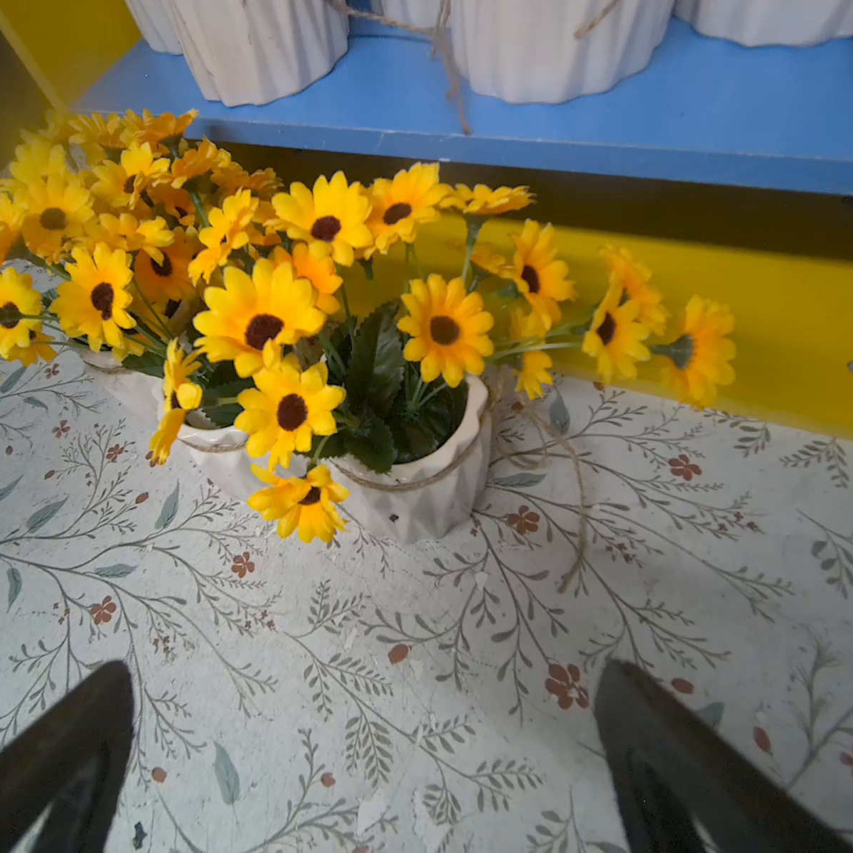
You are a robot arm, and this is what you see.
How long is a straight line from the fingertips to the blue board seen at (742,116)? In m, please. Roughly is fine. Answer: 0.22 m.
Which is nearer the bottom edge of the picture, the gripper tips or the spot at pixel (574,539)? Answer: The gripper tips.
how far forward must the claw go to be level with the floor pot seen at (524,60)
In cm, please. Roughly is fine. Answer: 17 cm.
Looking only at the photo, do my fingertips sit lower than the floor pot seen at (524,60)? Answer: Yes.
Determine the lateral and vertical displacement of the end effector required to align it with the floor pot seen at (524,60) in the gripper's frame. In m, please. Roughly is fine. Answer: Right 0.06 m, up 0.12 m.
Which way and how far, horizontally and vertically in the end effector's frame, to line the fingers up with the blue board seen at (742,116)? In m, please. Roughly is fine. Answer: Right 0.14 m, up 0.10 m.
